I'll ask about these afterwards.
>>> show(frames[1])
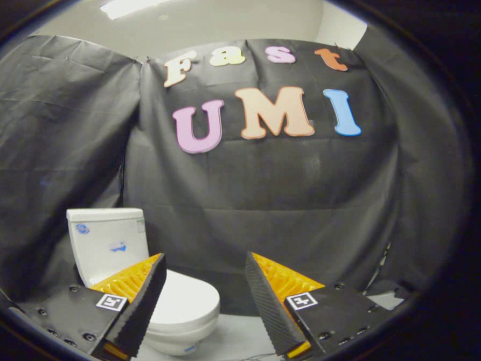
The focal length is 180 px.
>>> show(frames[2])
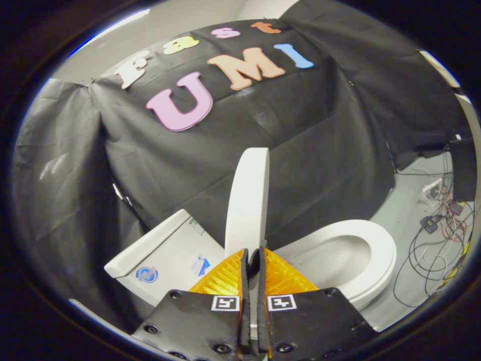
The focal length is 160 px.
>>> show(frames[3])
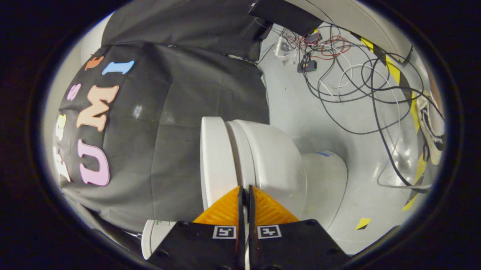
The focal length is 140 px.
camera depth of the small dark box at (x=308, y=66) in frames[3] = 460 mm.
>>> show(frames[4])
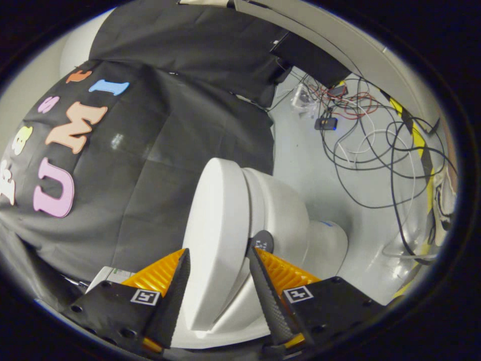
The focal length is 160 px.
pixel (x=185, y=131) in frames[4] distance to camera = 787 mm.
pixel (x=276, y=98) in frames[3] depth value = 749 mm.
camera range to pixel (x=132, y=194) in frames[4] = 589 mm.
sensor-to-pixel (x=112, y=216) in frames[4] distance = 523 mm.
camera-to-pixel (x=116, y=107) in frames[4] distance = 611 mm.
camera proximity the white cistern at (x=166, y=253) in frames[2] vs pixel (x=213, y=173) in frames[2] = The white cistern at (x=166, y=253) in frames[2].
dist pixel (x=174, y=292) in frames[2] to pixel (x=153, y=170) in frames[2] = 704 mm.
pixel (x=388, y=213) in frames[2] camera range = 594 mm.
